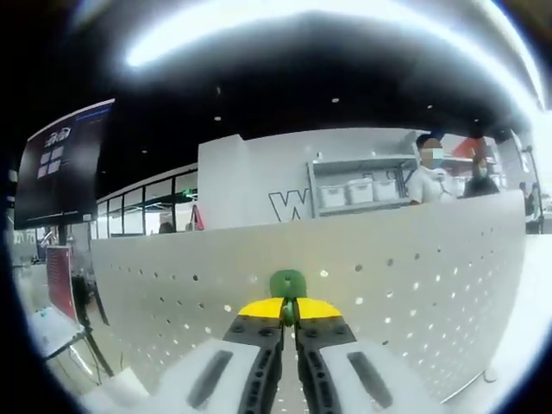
Operator: Give the range difference of the surface at column 417, row 162 relative to the perforated plate at column 414, row 285. In feet, please.
Robot: 6.3
Operator: Could you check if the green hook at column 287, row 283 is closer to the camera than 0.8 feet?
Robot: yes
Operator: Depth estimate for the surface at column 328, row 72, please. In feet, please.
Robot: 5.2
